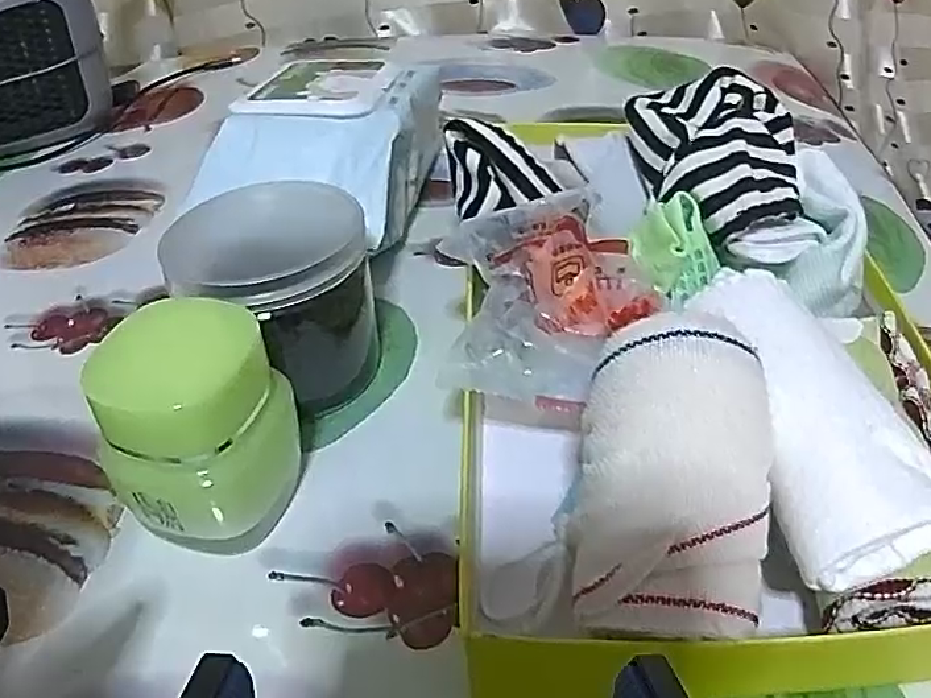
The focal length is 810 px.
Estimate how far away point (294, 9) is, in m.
0.603
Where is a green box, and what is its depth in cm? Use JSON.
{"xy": [508, 670], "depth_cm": 18.4}
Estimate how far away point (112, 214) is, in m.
0.403
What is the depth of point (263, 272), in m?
0.237
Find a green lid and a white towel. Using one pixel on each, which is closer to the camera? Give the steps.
Green lid: pixel (170, 385), depth ≈ 20.1 cm
White towel: pixel (867, 498), depth ≈ 16.9 cm
Compare the depths: 16.9 < 20.1
Closer: white towel
